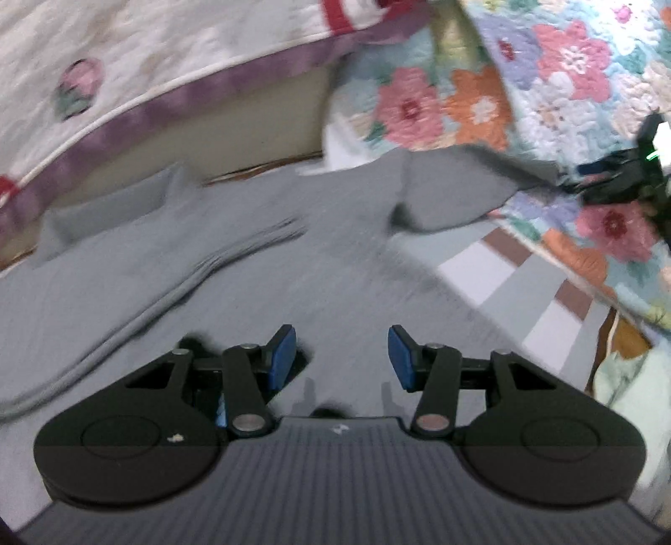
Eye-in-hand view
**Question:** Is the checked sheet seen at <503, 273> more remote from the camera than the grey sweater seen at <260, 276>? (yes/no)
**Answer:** yes

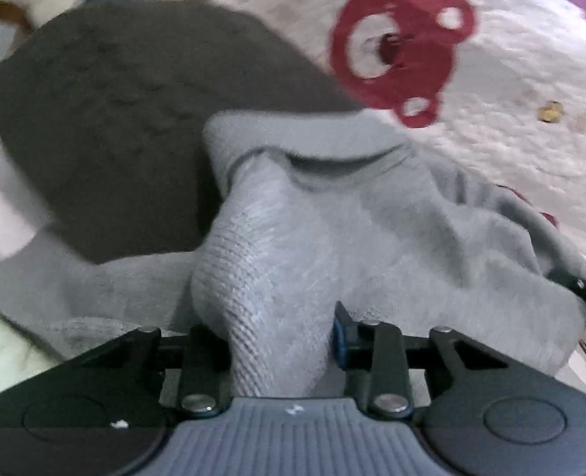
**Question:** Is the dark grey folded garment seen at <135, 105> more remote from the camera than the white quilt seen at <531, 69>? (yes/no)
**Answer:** no

